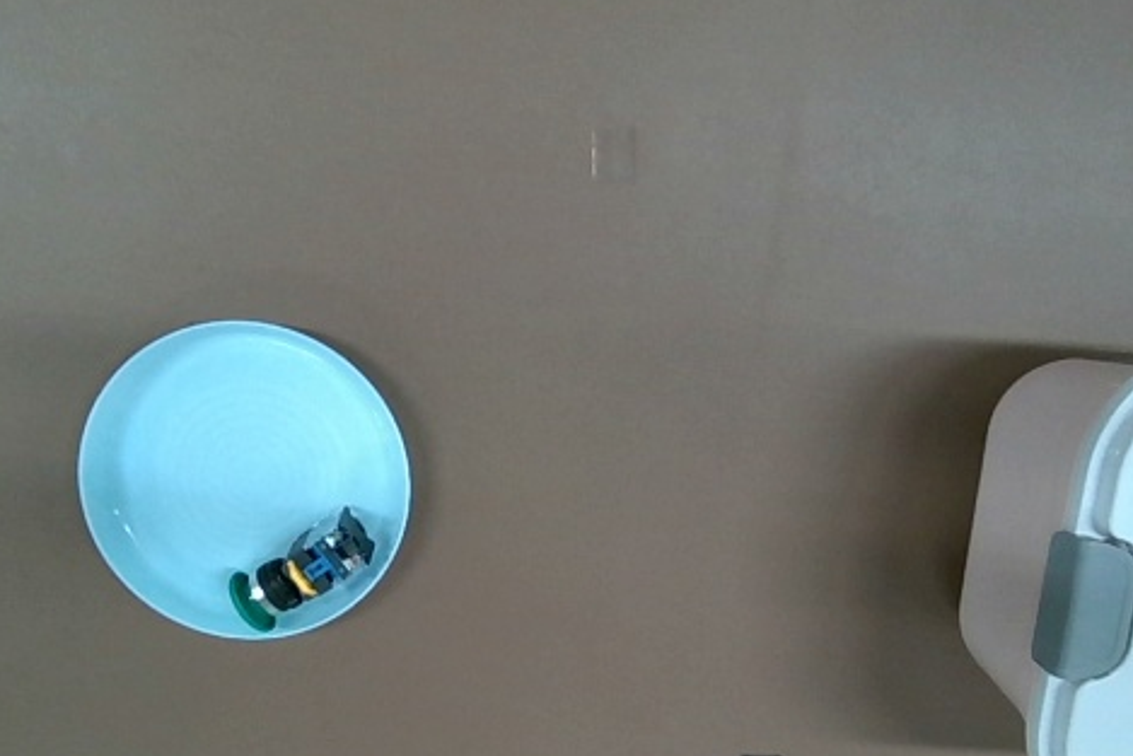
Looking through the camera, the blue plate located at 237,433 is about 53.5 centimetres away.
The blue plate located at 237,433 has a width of 18.5 centimetres.
